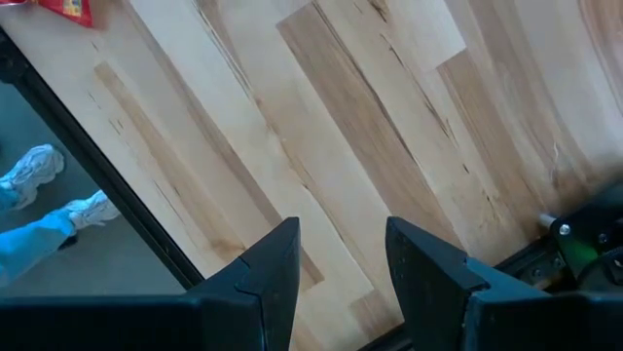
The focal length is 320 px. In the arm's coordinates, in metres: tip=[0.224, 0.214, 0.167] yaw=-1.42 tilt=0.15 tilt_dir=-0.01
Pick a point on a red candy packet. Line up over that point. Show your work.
Red candy packet: at (79, 16)
Spot straight below the gripper: (325, 154)
Offset right in the picture ~ -0.188 m
Offset up in the picture ~ 0.109 m
Picture right, in the arm's axes = (cos(yaw), sin(yaw)) = (cos(-1.42), sin(-1.42)) = (0.150, -0.989)
Picture up, in the arm's axes = (-sin(yaw), cos(yaw)) = (0.989, 0.150)
Move = offset right * picture right + offset up * picture up = -0.188 * (0.150, -0.989) + 0.109 * (0.989, 0.150) = (0.080, 0.202) m
New position = tip + move = (0.224, 0.214) + (0.080, 0.202) = (0.304, 0.416) m
Length of the move = sqrt(0.080**2 + 0.202**2) = 0.217 m
Lined up before the move (within 0.02 m)? 0.217 >= 0.02, so no
